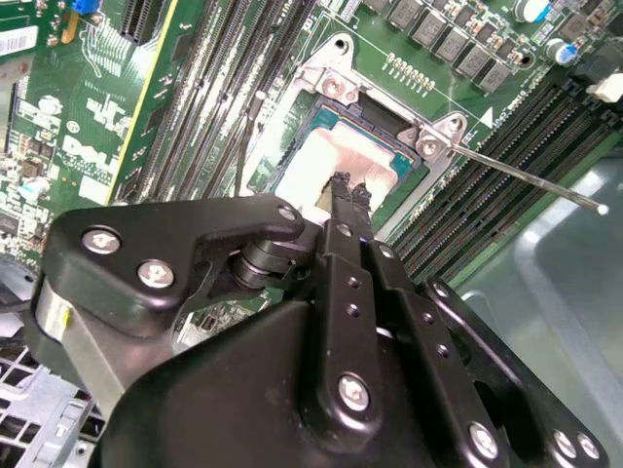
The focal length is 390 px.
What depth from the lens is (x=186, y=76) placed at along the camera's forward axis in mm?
150

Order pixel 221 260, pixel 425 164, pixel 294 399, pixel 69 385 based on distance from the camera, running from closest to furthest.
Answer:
pixel 294 399 < pixel 221 260 < pixel 425 164 < pixel 69 385

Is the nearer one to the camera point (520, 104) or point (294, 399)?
point (294, 399)

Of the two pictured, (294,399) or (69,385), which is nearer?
(294,399)

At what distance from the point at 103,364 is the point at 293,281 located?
0.060m

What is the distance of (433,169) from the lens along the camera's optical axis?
168mm

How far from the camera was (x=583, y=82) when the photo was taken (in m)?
0.132

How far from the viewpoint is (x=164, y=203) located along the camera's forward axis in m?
0.090

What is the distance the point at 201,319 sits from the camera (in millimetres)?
221

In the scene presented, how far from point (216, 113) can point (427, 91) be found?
0.280ft

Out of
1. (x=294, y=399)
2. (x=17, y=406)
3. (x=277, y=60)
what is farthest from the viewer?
(x=17, y=406)

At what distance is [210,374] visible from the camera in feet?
0.199

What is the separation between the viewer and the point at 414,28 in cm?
13.8

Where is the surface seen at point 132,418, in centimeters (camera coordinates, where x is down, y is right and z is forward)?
(2.5, -2.4, 5.1)

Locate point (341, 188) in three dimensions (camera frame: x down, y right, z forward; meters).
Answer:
(-0.018, 0.013, 0.158)

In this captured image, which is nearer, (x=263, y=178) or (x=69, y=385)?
(x=263, y=178)

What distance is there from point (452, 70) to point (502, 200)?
0.064 m

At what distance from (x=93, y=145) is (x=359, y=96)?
0.392 ft

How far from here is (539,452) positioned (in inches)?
3.01

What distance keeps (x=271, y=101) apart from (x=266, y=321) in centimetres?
10.5

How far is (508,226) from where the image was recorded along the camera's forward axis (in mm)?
181

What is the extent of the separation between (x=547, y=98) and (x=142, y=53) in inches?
6.19

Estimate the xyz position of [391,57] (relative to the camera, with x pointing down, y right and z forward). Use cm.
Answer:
(-6.6, 3.1, 14.5)
